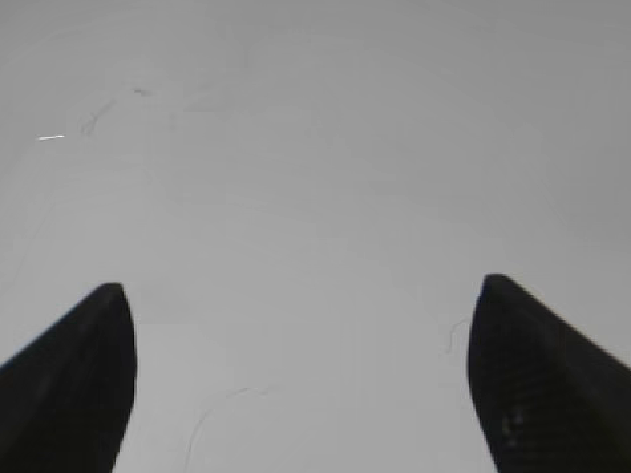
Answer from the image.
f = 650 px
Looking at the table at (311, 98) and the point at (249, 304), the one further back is the table at (311, 98).
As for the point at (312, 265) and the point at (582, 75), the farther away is the point at (582, 75).
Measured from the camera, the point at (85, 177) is 15.4 inches away.
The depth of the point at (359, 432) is 12.3 inches.
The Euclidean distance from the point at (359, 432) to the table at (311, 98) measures 8.8 inches.
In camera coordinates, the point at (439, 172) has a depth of 16.0 inches.
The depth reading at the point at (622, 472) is 2.9 inches.
